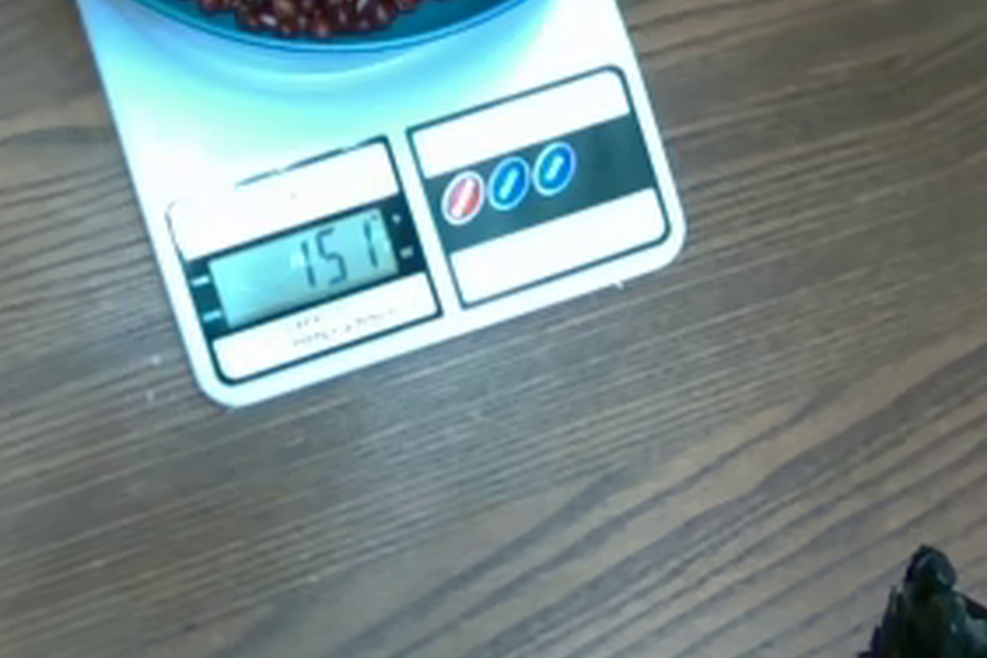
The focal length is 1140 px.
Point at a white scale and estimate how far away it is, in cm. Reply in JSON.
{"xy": [404, 194], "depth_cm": 33.6}
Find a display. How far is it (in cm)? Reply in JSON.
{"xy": [327, 257], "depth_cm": 33.4}
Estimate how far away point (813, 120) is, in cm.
36.6
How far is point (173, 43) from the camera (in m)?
0.330
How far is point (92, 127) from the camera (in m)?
0.352
